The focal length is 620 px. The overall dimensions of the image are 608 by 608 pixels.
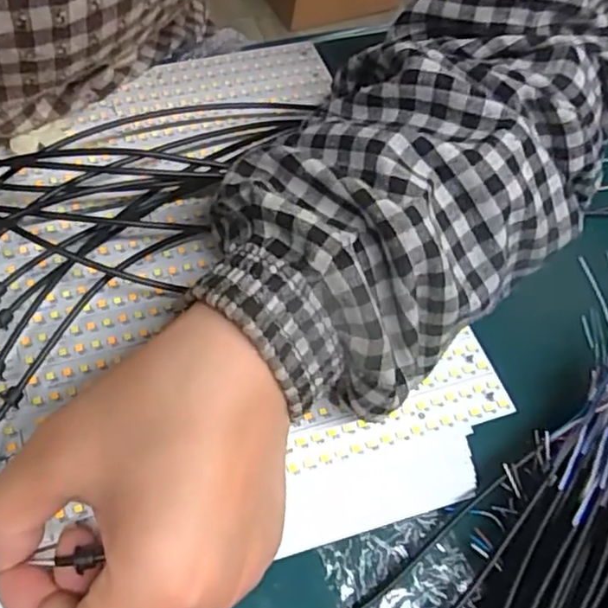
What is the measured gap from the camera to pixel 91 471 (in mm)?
172

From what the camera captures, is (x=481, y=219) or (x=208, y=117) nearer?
(x=481, y=219)

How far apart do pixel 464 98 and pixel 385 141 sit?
0.128 ft

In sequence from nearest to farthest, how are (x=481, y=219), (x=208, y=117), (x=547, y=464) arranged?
(x=481, y=219), (x=547, y=464), (x=208, y=117)

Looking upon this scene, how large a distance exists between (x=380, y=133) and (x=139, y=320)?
0.402ft

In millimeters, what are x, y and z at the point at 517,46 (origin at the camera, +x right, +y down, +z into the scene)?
(80, -101, 260)

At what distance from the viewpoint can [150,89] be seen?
0.325m

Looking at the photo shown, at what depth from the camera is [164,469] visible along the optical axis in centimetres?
16.9

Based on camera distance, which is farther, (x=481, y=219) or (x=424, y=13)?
(x=424, y=13)

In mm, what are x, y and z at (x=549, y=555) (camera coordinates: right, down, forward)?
(87, 93, 241)

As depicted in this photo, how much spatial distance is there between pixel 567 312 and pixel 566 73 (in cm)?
12.1

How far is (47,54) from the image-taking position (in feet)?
0.744

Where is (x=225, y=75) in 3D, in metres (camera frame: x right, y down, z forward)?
(-0.047, -0.126, 0.341)

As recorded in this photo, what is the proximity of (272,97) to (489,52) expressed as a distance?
121 millimetres

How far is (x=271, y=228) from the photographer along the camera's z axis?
20.6cm

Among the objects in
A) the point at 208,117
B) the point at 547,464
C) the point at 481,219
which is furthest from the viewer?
the point at 208,117

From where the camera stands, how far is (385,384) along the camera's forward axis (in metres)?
0.213

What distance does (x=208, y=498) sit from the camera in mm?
170

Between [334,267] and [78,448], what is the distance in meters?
0.095

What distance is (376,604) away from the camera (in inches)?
9.35

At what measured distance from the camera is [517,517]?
25.6cm

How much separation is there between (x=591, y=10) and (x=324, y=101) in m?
0.130
